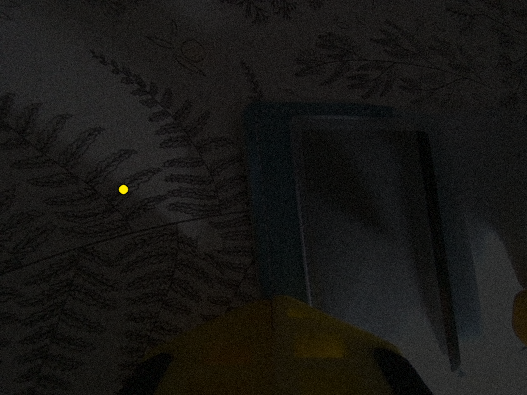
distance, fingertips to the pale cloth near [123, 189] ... 0.055 metres
